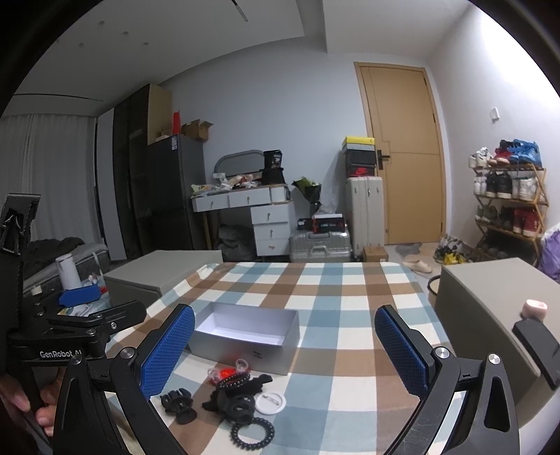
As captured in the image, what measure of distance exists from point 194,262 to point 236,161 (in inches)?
69.81

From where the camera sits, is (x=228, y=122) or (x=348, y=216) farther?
(x=228, y=122)

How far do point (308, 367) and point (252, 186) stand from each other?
1808 mm

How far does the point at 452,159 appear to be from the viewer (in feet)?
5.67

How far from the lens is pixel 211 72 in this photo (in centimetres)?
200.6

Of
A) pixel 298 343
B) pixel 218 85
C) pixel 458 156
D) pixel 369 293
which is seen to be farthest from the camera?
pixel 218 85

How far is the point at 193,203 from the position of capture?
2.01 metres

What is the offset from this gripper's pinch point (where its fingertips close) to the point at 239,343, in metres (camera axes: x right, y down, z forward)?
(-0.069, 0.110, 0.158)

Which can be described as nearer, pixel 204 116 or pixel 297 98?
pixel 297 98

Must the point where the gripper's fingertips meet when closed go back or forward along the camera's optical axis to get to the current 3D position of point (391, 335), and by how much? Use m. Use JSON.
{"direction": "back", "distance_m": 0.043}

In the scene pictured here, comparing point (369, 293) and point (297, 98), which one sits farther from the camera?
point (297, 98)

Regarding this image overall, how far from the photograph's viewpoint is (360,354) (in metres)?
0.31

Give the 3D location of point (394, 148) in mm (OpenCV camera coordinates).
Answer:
(1163, -1012, 1937)

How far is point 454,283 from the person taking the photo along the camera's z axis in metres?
0.39

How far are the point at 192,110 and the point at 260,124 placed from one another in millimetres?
998

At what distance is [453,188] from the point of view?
1837mm

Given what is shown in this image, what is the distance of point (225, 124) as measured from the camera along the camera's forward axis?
218.1 centimetres

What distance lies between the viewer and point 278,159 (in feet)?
5.94

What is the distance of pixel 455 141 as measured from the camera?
1.57 m

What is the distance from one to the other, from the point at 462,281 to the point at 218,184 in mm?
2187

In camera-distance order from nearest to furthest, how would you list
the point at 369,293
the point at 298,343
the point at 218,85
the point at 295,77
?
the point at 298,343 → the point at 369,293 → the point at 295,77 → the point at 218,85

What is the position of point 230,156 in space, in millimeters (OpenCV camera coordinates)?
(-619, -952, 2202)

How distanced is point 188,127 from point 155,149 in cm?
48.2

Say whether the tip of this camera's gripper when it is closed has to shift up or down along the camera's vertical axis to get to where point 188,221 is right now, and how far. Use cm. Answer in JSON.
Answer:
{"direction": "up", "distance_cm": 26.0}

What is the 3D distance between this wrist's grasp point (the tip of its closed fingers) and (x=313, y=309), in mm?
361

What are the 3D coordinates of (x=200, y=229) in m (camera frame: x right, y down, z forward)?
(-0.929, -0.143, 2.202)

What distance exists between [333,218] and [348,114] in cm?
126.1
